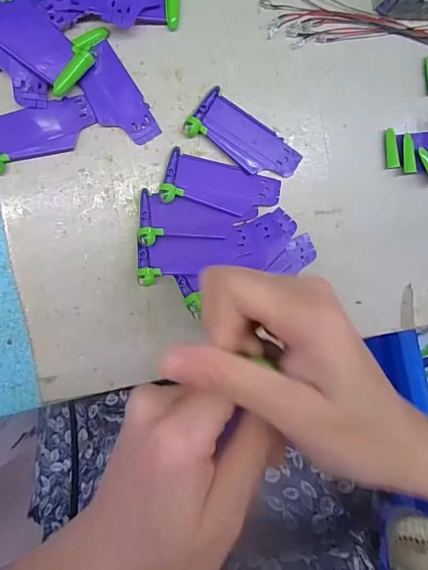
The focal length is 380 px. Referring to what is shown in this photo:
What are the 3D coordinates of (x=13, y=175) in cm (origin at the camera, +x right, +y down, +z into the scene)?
(-14.9, -8.4, 26.2)

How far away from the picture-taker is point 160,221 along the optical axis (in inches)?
10.88

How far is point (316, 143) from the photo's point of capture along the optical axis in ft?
0.970

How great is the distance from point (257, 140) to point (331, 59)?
0.299 ft

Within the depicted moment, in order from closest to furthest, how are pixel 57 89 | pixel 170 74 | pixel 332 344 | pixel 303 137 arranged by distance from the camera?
pixel 332 344 → pixel 57 89 → pixel 170 74 → pixel 303 137

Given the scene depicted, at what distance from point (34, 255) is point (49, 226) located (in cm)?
2.4

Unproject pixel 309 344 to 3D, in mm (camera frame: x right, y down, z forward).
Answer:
(37, 20, 160)

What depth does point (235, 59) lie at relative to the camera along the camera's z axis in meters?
0.272

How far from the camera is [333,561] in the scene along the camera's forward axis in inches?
10.29

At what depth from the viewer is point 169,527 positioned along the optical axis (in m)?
0.164

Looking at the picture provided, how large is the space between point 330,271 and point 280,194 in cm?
7.3

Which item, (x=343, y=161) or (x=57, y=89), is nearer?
(x=57, y=89)

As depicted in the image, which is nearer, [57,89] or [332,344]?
[332,344]

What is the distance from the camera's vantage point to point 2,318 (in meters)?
0.277

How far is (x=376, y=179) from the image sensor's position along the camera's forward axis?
308 mm

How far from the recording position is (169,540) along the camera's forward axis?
0.540 feet

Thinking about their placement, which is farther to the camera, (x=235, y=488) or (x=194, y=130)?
(x=194, y=130)

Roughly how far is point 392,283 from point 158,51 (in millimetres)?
262

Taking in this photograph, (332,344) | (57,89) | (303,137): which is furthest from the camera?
(303,137)

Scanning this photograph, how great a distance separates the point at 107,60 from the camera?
0.253 m

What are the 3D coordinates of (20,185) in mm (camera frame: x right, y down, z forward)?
(-145, -76, 264)

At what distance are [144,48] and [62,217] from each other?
14.4 cm

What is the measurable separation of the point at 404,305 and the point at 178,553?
250mm
